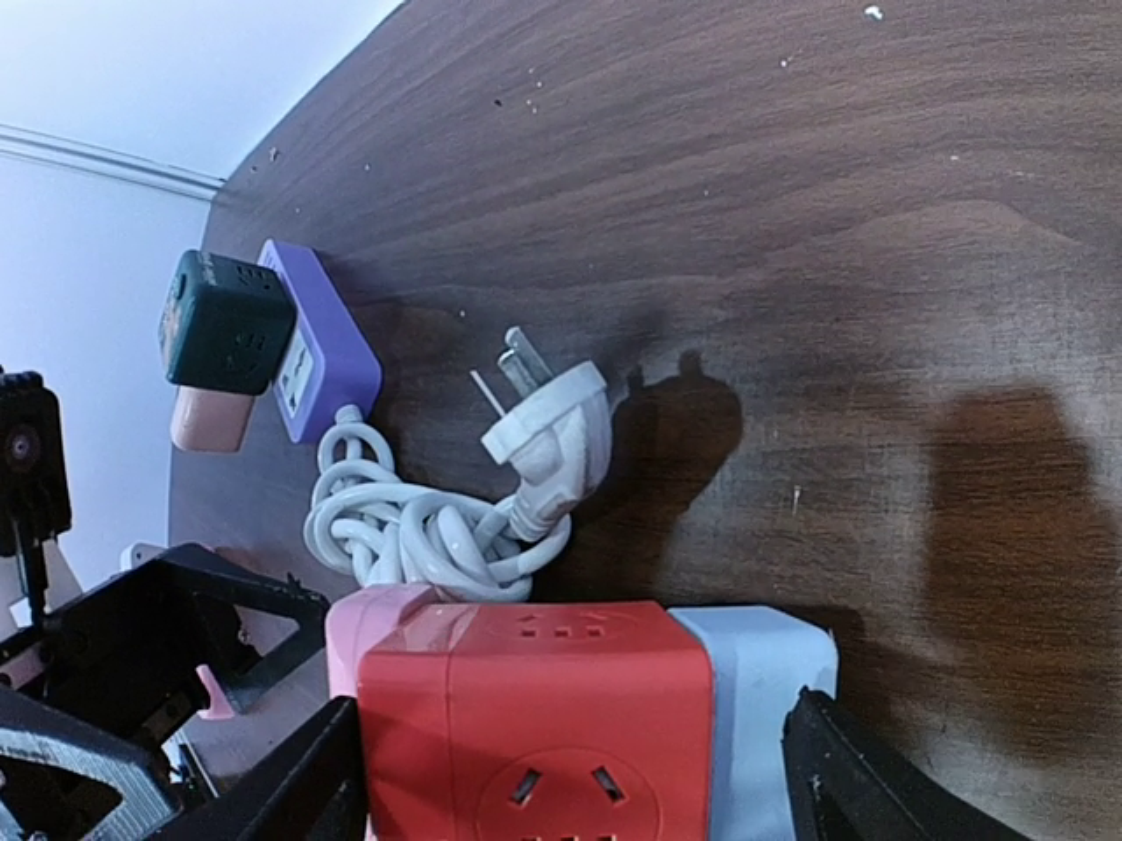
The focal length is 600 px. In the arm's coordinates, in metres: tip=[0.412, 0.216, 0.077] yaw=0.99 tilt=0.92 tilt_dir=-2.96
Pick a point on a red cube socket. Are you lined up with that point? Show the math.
Red cube socket: at (523, 722)
Where the gripper would land, going straight down: (579, 735)
Offset right in the picture ≈ 0.000 m
Offset up in the picture ≈ 0.006 m
Picture right, in the arm's axes = (cos(yaw), sin(yaw)) = (cos(0.99), sin(0.99)) = (0.549, 0.836)
Picture up, in the arm's axes = (-sin(yaw), cos(yaw)) = (-0.836, 0.549)
Move = offset right * picture right + offset up * picture up = 0.000 * (0.549, 0.836) + 0.006 * (-0.836, 0.549) = (-0.005, 0.003) m
Target = tip + move = (0.412, 0.216) + (-0.005, 0.003) = (0.407, 0.219) m
Distance to move = sqrt((-0.005)^2 + 0.003^2) = 0.006 m
Lined up (within 0.02 m)? 0.006 < 0.02, so yes
